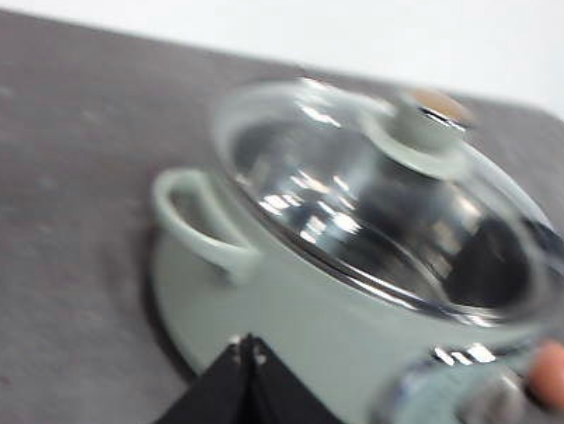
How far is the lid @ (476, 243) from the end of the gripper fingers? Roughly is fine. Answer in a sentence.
The lid @ (476, 243) sits 15 inches from the gripper's fingertips.
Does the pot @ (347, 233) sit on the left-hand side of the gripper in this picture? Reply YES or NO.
NO.
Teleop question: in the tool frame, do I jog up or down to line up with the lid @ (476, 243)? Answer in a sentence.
In the gripper's frame, the vertical direction toward the lid @ (476, 243) is down.
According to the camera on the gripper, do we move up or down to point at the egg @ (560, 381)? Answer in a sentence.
Seen from the hand camera, aiming at the egg @ (560, 381) calls for a shift down.
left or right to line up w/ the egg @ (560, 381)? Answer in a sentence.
Aligning the TCP with the egg @ (560, 381) requires a shift to the right.
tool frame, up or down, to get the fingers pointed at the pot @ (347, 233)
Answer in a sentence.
In the gripper's frame, the vertical direction toward the pot @ (347, 233) is down.
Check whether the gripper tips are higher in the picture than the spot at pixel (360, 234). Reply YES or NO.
NO.
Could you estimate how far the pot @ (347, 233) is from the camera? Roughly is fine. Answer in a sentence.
The distance between the lens and the pot @ (347, 233) is 20 inches.
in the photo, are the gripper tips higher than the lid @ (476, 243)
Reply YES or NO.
NO.
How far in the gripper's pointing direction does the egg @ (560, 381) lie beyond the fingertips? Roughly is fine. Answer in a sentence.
In the pointing direction, the distance still to close between the jaws and the egg @ (560, 381) is 12 inches.
